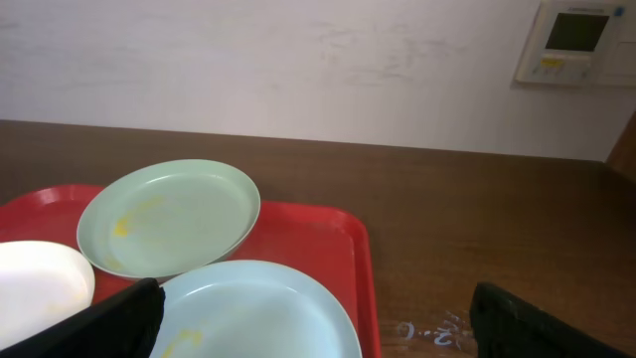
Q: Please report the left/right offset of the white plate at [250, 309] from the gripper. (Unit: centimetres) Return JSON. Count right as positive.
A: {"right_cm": -5.6}
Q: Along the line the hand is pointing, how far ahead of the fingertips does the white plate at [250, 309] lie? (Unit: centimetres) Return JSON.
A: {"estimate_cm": 13.4}
